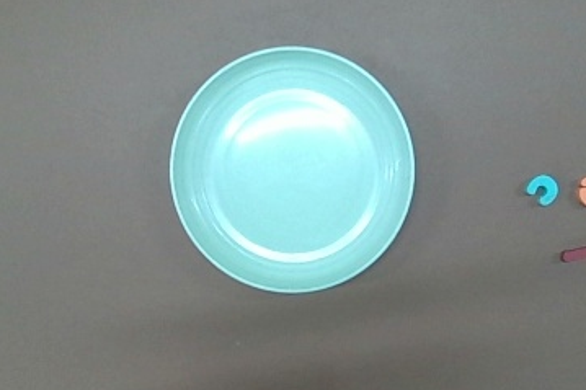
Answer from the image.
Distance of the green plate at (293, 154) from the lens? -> 52.5 centimetres.
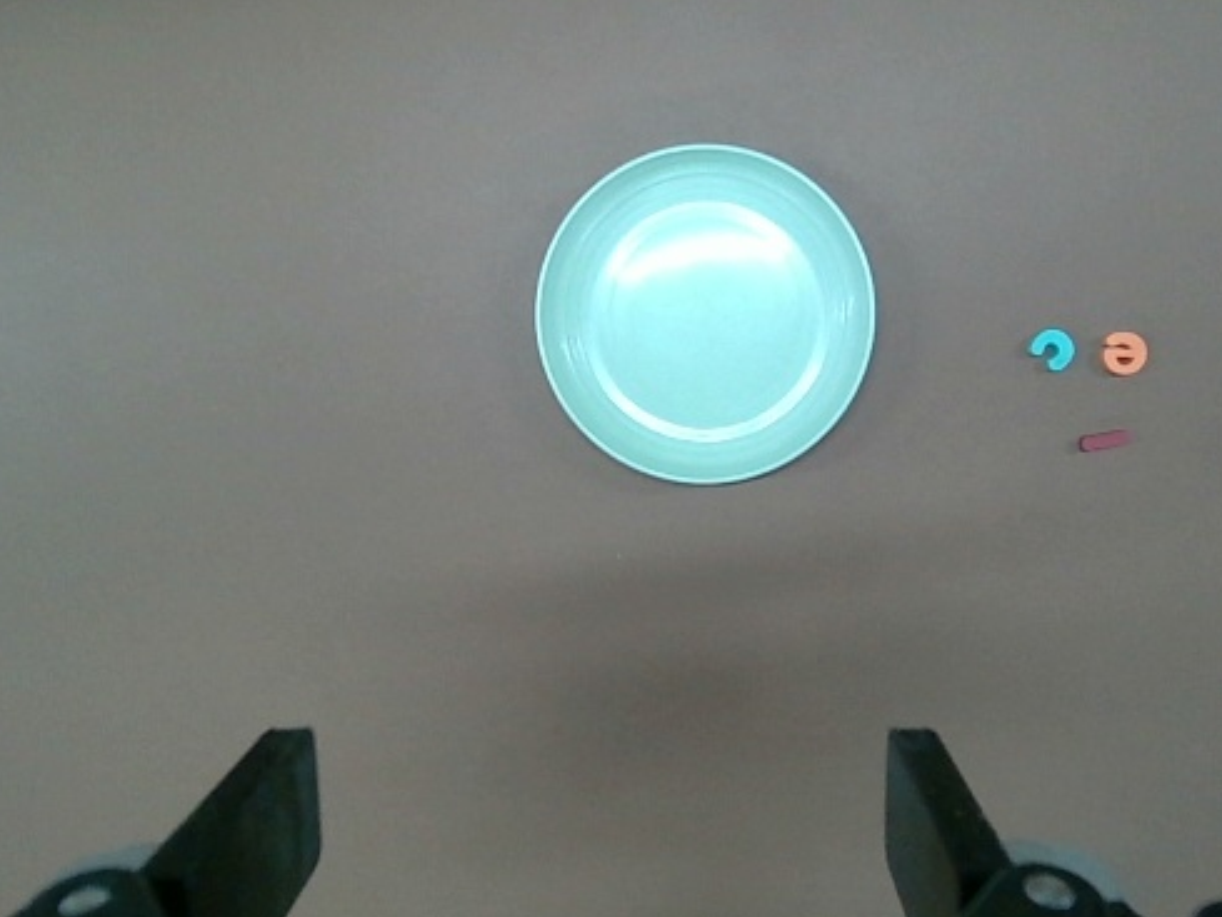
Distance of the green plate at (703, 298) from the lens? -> 58.0 centimetres.
